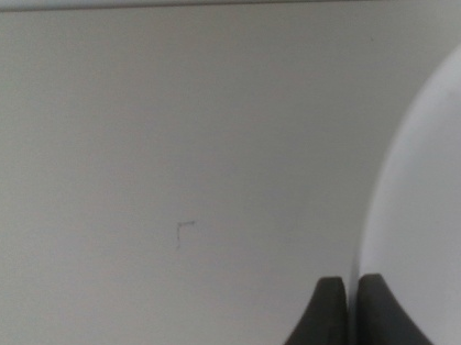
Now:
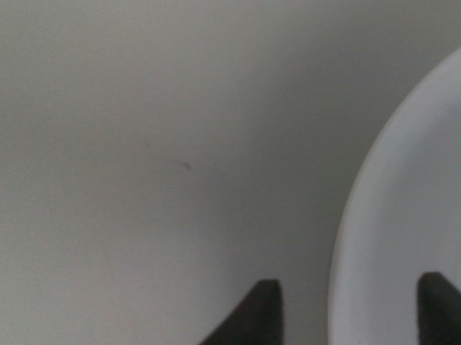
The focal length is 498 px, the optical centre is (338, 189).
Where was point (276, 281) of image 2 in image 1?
on the gripper
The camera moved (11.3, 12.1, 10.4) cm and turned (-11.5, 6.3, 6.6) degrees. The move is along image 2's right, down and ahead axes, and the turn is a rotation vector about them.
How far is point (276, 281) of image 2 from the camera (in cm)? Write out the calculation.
Same point in image 1: it moves with the camera, so can't triangulate
Depth by eye ~ 11.3 cm
